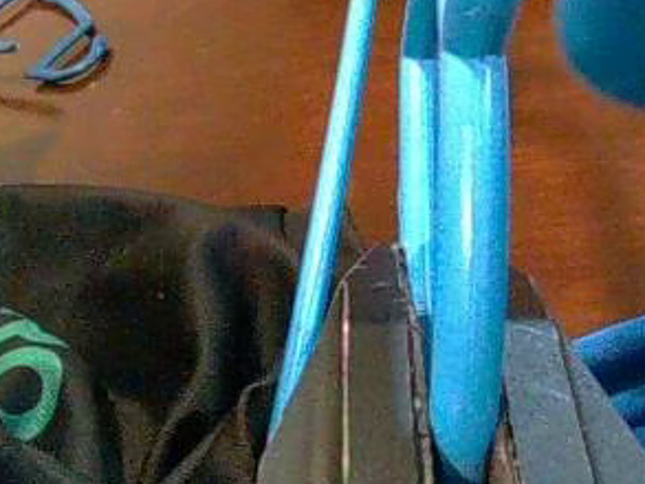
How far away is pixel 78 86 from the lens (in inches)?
16.94

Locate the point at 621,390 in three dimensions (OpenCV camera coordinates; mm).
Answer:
(62, 30, 186)

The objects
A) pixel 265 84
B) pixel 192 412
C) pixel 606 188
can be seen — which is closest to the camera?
pixel 192 412

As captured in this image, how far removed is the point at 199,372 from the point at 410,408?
0.15 meters

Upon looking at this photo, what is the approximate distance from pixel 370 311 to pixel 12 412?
15.3 centimetres

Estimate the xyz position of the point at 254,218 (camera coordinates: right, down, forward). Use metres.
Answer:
(-0.019, -0.007, 0.248)

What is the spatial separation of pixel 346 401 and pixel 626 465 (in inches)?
0.84

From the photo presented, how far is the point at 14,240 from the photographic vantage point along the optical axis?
0.26m

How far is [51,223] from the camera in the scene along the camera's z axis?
260 mm

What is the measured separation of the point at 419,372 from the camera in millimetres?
73

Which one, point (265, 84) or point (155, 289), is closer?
point (155, 289)

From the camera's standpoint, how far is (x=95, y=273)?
249 millimetres

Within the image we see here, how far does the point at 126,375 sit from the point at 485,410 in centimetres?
17.5

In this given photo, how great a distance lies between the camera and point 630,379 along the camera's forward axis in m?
0.18

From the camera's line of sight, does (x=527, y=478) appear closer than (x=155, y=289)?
Yes

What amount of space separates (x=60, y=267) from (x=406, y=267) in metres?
0.19

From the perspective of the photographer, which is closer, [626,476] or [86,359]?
[626,476]

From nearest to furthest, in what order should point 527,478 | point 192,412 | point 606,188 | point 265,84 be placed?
1. point 527,478
2. point 192,412
3. point 606,188
4. point 265,84

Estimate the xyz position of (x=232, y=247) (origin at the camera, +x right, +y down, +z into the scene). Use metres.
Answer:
(-0.023, 0.001, 0.235)

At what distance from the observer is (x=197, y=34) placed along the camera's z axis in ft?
1.39

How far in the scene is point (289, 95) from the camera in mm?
346

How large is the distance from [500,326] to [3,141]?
0.39m

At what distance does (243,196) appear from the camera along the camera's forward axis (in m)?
0.30
